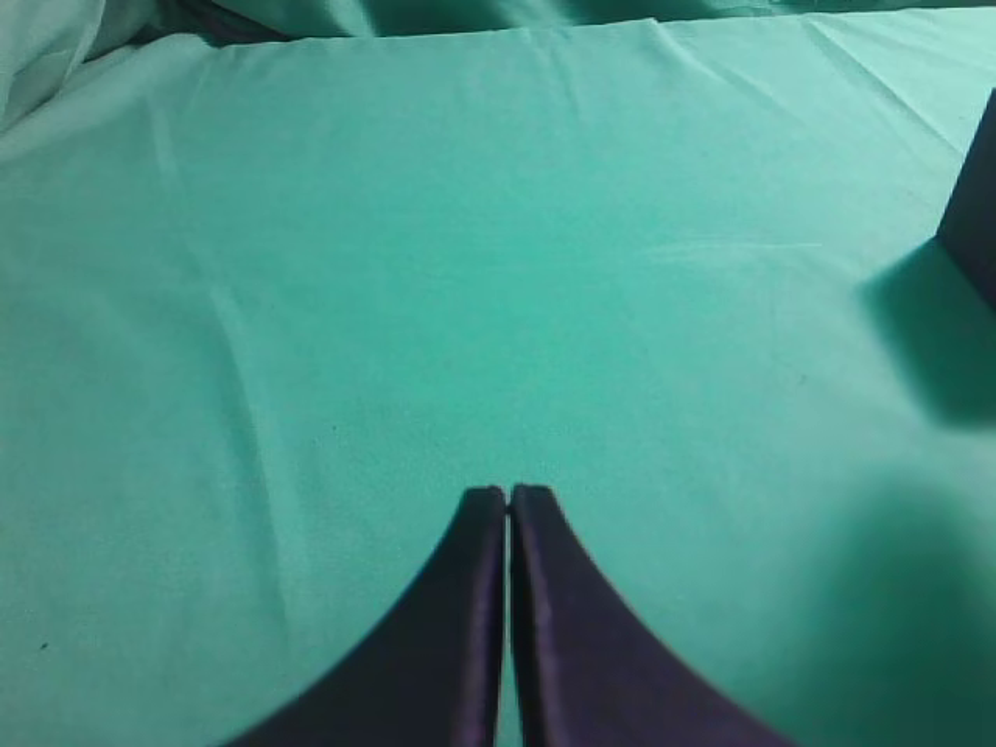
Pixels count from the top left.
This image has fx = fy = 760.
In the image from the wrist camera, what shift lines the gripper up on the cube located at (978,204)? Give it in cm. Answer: right 21.2 cm and up 0.8 cm
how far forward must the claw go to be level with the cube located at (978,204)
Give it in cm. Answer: 24.8 cm
